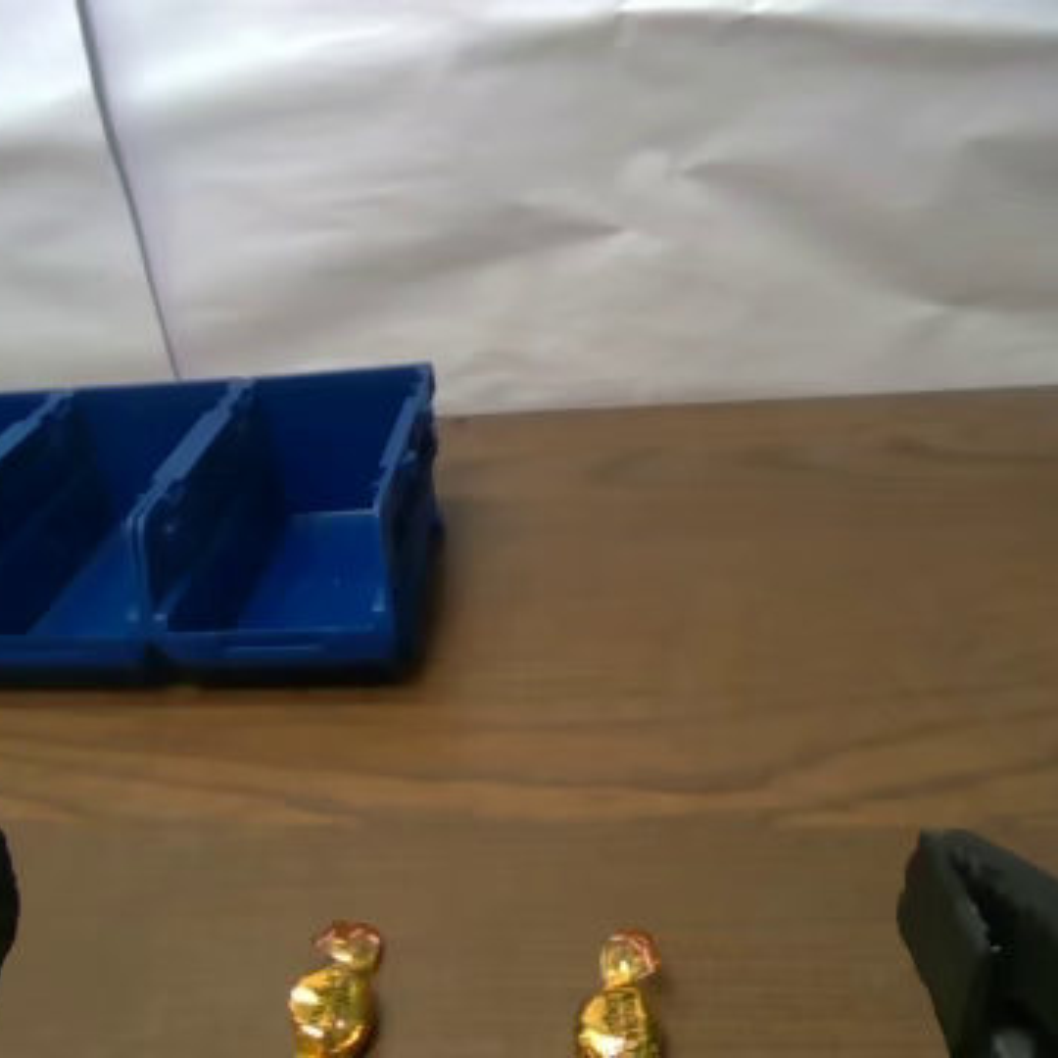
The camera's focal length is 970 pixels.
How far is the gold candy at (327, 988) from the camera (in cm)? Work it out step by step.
Physical span: about 2.1 cm
Edge pixels: (296, 986), (372, 993)
Span in the image = sqrt((372 - 296)^2 + (993 - 986)^2) = 76 px
Distance = focal length * physical span / span in the image = 970 * 2.1 / 76 = 26.8 cm
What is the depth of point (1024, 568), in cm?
41.9
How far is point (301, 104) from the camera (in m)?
0.528
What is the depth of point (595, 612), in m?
0.423
